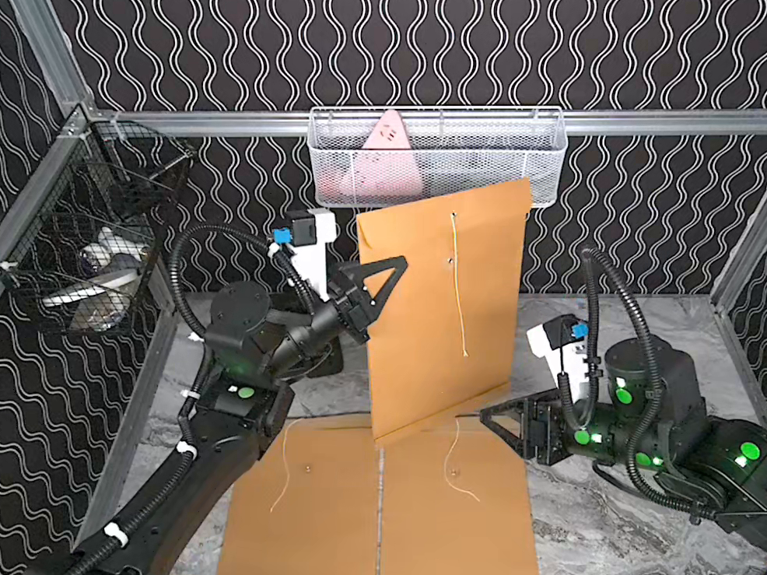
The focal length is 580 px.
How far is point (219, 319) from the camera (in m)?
0.542
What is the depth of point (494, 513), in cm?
92.2
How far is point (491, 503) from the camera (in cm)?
93.5
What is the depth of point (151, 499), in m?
0.475
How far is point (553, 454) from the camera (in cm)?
56.9
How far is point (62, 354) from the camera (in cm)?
90.1
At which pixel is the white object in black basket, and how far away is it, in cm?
(110, 264), 87.1 cm
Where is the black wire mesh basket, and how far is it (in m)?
(82, 257), 0.850 m
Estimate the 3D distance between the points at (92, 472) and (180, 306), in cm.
63.4
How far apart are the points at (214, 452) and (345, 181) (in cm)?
53.0
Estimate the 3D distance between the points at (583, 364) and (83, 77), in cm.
87.6
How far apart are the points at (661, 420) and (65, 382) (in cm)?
86.6
